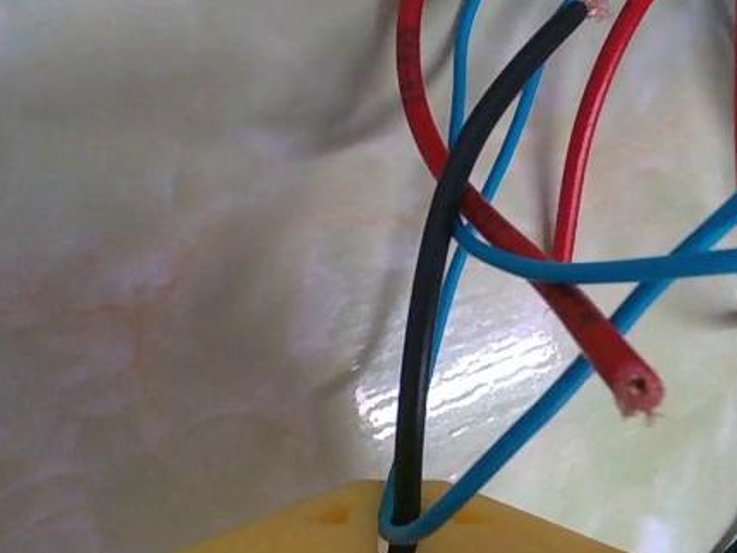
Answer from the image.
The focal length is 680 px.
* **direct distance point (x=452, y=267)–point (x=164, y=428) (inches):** 1.8
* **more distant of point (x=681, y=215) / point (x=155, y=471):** point (x=681, y=215)
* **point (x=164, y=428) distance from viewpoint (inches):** 3.6
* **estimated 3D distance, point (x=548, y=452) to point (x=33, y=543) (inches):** 3.1
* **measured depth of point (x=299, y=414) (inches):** 3.8
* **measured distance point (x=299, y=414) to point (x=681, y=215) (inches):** 3.0
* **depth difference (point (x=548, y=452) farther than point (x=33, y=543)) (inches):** 1.1
